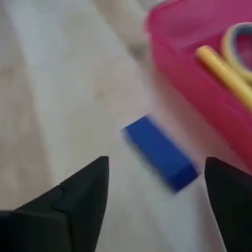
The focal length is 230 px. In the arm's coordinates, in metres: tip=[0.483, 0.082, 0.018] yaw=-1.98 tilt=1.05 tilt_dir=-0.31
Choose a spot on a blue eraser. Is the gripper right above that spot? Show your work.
Blue eraser: pixel (160, 152)
Spot straight below the gripper: (160, 188)
Offset right in the image ≈ 0.002 m
Offset up in the image ≈ 0.020 m
Image right, in the arm's axes = (cos(yaw), sin(yaw)) = (cos(-1.98), sin(-1.98)) = (-0.398, -0.917)
Image up, in the arm's axes = (-sin(yaw), cos(yaw)) = (0.917, -0.398)
Move = offset right * image right + offset up * image up = 0.002 * (-0.398, -0.917) + 0.020 * (0.917, -0.398) = (0.018, -0.010) m
New position = tip + move = (0.483, 0.082) + (0.018, -0.010) = (0.501, 0.072) m
Distance to move = sqrt(0.018^2 + (-0.010)^2) = 0.021 m
Lined up (within 0.02 m)? 0.021 >= 0.02, so no
